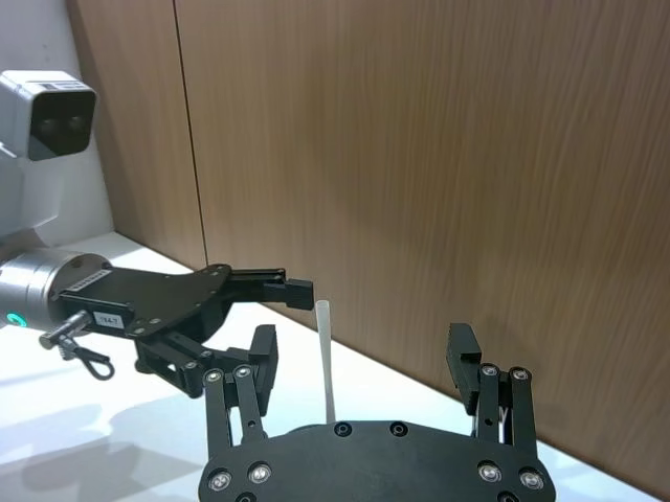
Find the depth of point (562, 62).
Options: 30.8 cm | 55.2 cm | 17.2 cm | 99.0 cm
30.8 cm
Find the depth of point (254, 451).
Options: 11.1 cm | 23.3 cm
11.1 cm
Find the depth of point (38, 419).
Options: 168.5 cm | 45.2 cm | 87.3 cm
45.2 cm
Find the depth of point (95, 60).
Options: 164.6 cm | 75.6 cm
75.6 cm
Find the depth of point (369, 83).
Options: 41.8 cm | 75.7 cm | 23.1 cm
41.8 cm
